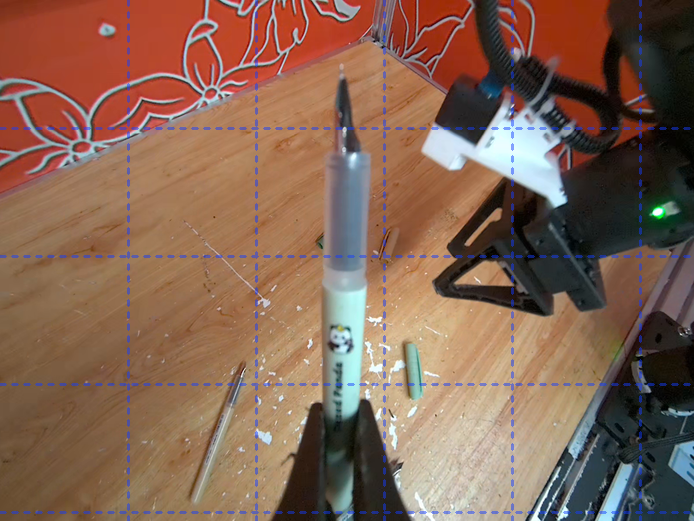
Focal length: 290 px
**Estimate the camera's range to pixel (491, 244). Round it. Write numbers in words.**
Nineteen centimetres

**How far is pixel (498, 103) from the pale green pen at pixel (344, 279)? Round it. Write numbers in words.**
Sixteen centimetres

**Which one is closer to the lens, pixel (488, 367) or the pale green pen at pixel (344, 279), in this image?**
The pale green pen at pixel (344, 279)

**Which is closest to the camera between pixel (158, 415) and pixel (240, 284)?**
Pixel (158, 415)

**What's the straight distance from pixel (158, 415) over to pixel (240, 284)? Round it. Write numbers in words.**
Sixteen centimetres

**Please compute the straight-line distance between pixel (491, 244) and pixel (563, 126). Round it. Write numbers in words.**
Seven centimetres

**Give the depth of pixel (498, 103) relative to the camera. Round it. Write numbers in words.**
Seventeen centimetres

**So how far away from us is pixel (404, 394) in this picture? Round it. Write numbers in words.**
Thirty-five centimetres

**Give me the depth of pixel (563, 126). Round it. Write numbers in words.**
Seventeen centimetres

